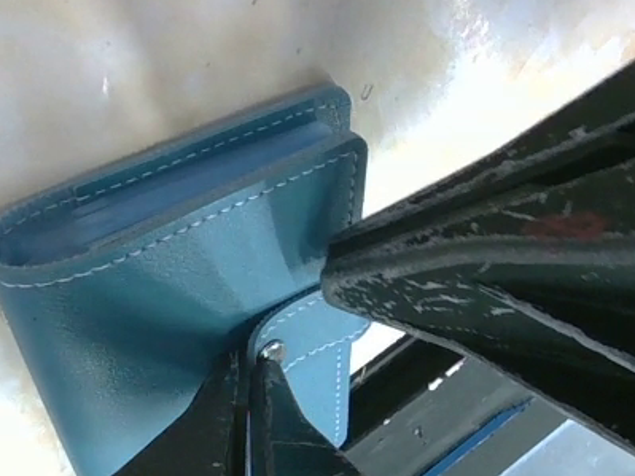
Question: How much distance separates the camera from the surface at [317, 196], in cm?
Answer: 13.4

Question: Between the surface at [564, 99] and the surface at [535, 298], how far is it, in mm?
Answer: 99

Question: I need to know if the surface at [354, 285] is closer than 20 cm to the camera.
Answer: yes

